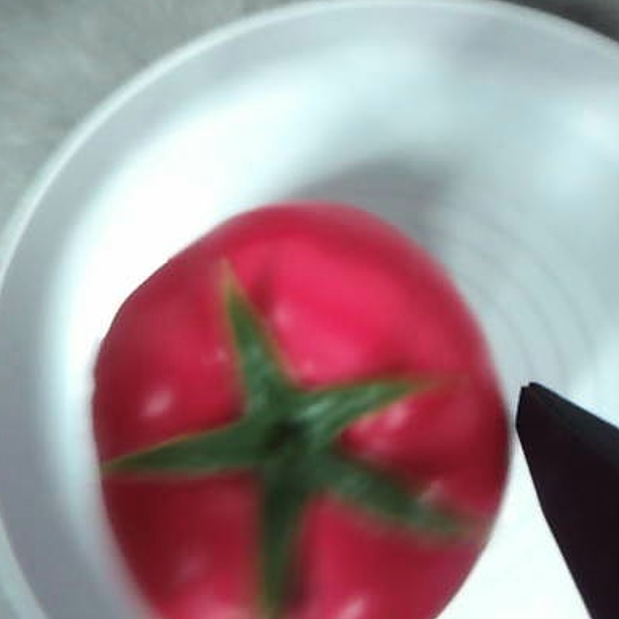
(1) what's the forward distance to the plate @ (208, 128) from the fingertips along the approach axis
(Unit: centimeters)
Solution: Approximately 5.8 cm
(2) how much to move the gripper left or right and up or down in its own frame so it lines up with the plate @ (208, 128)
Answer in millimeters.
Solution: Left 11 mm; up 36 mm
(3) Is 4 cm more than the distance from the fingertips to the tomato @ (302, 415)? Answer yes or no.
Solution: Yes
